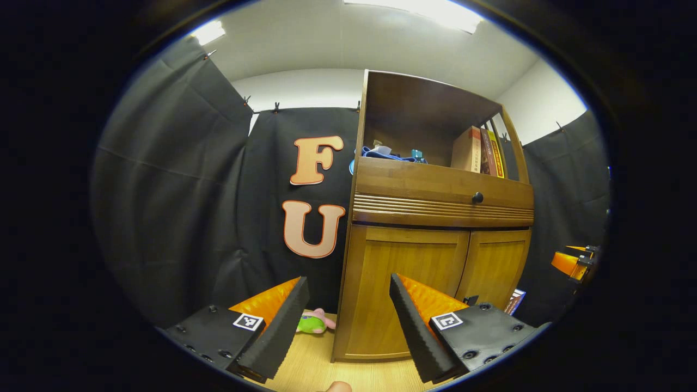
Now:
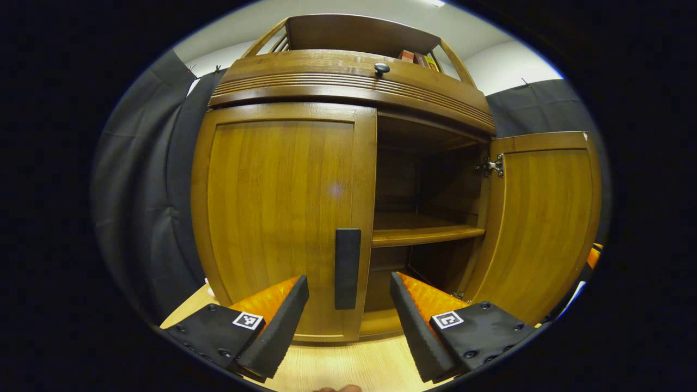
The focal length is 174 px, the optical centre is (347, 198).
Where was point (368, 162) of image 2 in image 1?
[461, 265]
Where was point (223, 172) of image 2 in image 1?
[376, 275]
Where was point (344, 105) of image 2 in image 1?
[455, 231]
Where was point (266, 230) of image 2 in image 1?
hidden
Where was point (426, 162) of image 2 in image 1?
hidden
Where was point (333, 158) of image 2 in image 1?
[445, 265]
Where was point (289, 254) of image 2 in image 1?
hidden
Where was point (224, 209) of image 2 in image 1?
[373, 296]
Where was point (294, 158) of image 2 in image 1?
[424, 267]
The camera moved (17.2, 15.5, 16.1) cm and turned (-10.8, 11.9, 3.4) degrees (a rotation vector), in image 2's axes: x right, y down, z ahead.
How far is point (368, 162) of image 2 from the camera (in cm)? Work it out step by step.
Match in image 1: (461, 265)
Lens distortion: too large to triangulate
Depth by eye ≈ 23.5 cm
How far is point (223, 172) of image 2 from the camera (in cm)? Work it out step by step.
Match in image 1: (376, 275)
Lens distortion: too large to triangulate
Depth by eye ≈ 19.8 cm
